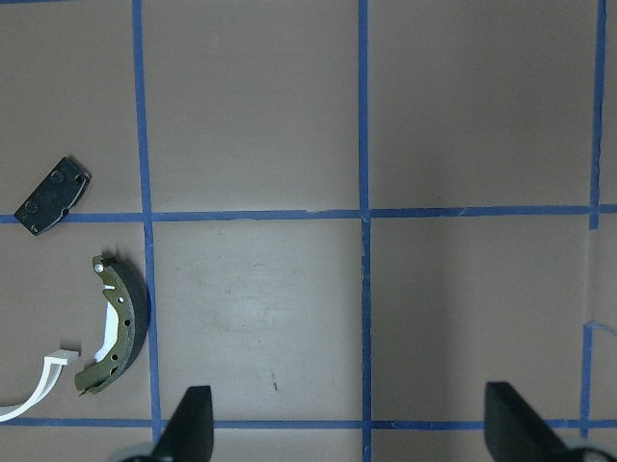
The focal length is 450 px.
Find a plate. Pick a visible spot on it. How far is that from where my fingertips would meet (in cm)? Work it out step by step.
Where the fingertips would meet: at (345, 392), depth ≈ 16.0 cm
Plate: at (54, 196), depth ≈ 48.3 cm
Forward = object depth - fingertip depth = 48.3 - 16.0 = 32.3 cm
Right of the fingertips ≈ -29.0 cm
Down from the fingertips ≈ -9.6 cm
Total distance = √(forward² + right² + down²) = √(32.3² + (-29.0)² + (-9.6)²) = 44.5 cm
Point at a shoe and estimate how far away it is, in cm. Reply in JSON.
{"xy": [121, 322], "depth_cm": 48.0}
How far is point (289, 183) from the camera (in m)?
0.483
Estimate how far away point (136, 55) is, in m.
0.477
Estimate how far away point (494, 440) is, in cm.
13.8
